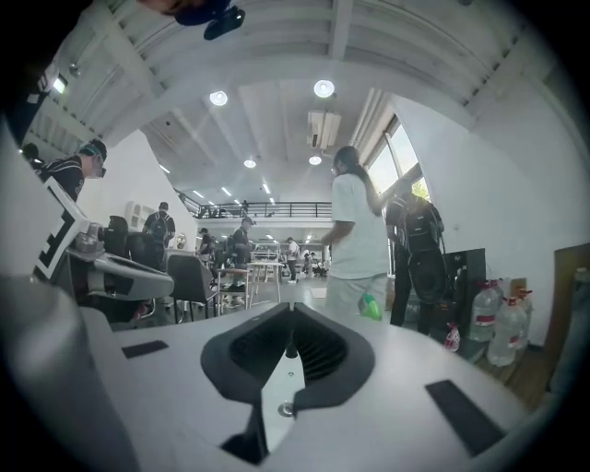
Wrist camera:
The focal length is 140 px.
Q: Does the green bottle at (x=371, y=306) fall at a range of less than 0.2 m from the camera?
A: no
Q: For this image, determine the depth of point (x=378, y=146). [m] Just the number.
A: 3.578
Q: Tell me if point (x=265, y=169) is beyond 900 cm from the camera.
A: no
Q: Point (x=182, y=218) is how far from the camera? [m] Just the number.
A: 3.786
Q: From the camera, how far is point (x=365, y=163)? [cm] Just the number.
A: 454.1
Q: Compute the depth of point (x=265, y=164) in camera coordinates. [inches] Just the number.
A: 238.4
